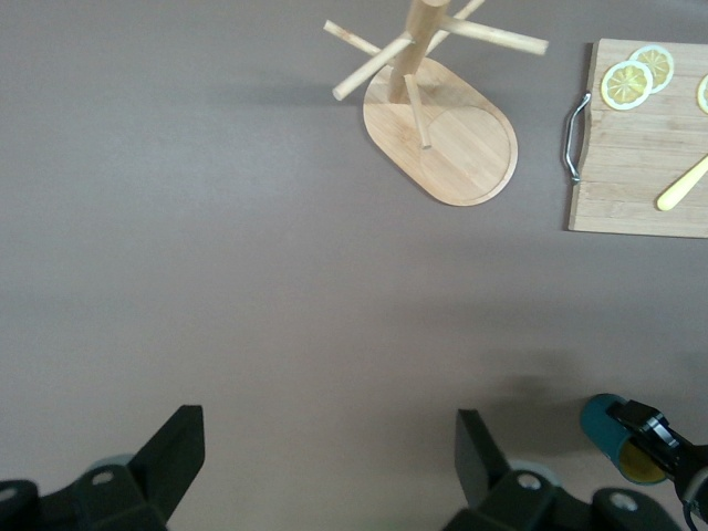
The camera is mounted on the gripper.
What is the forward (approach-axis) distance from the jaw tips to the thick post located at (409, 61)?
about 0.236 m
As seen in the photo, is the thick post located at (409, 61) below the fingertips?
no
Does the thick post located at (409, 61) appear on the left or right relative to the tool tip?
right
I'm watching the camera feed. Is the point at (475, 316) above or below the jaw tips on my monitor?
above
